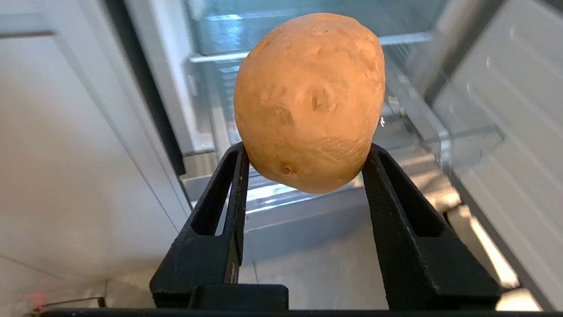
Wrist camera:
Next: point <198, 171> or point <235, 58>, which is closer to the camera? Point <235, 58>
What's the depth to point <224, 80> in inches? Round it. 20 inches
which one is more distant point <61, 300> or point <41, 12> Point <61, 300>
